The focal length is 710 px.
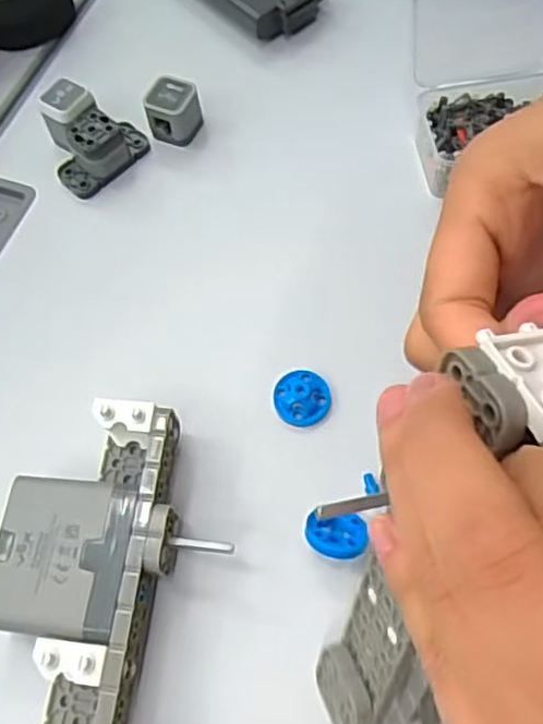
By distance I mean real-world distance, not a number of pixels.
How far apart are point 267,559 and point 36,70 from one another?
0.318m

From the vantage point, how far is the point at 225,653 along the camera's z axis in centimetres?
27.7

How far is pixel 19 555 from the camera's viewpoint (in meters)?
0.267

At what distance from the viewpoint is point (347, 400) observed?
317 mm

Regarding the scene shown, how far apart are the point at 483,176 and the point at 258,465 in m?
0.165

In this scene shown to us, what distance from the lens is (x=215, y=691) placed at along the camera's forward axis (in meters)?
0.272

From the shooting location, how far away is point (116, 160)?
1.198 feet

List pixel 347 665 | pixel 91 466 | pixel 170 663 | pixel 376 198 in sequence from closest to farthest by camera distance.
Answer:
pixel 347 665
pixel 170 663
pixel 91 466
pixel 376 198

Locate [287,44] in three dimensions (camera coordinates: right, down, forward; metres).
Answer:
(0.009, -0.188, 0.408)

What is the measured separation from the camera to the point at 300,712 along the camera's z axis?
268 millimetres

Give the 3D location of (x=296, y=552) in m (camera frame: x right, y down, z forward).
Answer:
(0.010, 0.076, 0.291)

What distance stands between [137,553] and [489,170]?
0.586 ft

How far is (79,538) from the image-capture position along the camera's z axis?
0.267 meters

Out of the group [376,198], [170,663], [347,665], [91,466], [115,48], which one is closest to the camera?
[347,665]

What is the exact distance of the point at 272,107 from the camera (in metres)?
0.392

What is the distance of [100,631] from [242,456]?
0.089 meters

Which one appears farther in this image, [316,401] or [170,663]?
[316,401]

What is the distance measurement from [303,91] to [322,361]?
0.168 m

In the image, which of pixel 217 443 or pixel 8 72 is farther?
pixel 8 72

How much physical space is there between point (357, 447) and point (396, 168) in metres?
0.160

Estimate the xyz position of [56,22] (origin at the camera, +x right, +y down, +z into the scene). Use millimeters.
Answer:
(-132, -208, 419)

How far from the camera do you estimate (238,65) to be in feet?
1.318

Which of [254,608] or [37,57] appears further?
[37,57]
